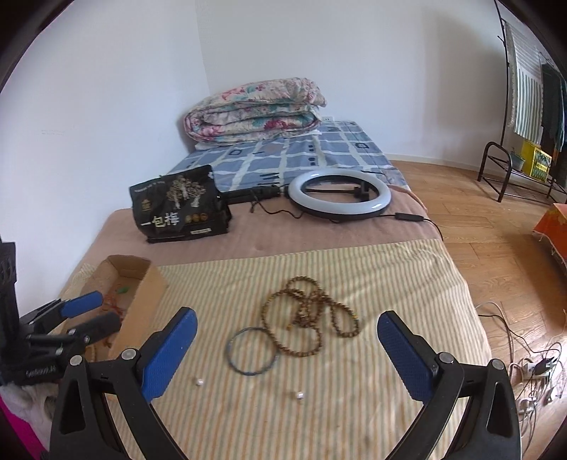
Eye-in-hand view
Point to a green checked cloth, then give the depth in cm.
This image doesn't seem to have a green checked cloth in it.
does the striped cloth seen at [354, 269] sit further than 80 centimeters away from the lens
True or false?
False.
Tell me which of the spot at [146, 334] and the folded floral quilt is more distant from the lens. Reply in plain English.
The farther one is the folded floral quilt.
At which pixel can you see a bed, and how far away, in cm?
[319, 226], 44.4 centimeters
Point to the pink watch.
This photo doesn't show any pink watch.
